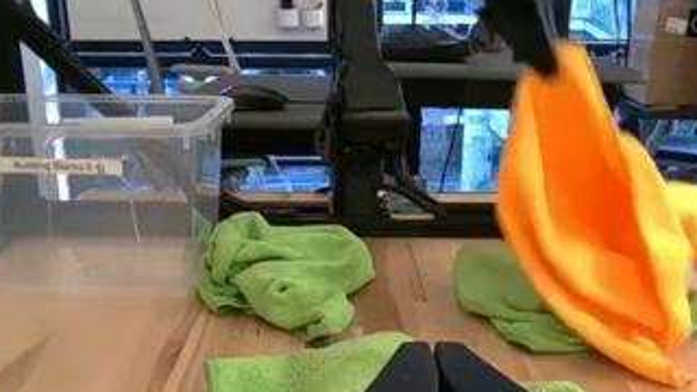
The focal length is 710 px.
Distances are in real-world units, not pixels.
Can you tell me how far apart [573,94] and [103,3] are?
330.9cm

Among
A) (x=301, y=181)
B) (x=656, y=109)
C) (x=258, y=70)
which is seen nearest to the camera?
(x=301, y=181)

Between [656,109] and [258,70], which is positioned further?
[258,70]

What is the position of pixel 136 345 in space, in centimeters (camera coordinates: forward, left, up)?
(51.9, 15.6, -11.1)

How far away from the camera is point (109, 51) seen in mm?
3502

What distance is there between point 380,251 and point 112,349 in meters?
0.300

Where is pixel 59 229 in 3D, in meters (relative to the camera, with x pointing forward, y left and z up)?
(0.589, 0.237, -0.029)

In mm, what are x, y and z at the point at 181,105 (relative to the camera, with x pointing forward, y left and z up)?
(728, 167, 90)

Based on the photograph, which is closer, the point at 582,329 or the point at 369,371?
the point at 369,371

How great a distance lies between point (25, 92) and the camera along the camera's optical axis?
2.404 feet

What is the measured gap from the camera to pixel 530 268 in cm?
51.7

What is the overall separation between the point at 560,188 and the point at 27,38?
533 millimetres

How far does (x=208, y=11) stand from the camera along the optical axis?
3.460 meters

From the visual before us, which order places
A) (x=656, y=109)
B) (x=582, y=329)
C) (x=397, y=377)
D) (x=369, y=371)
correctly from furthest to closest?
1. (x=656, y=109)
2. (x=582, y=329)
3. (x=369, y=371)
4. (x=397, y=377)

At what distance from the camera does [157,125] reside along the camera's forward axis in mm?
547

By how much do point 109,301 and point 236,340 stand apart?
0.455 ft

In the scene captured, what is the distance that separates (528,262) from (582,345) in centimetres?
7.3

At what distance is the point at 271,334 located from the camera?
54.0cm

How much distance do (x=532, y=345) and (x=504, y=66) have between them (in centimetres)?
72.8

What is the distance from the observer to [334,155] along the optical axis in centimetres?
75.3

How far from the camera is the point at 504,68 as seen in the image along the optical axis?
1138mm

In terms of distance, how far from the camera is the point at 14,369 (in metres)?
0.486
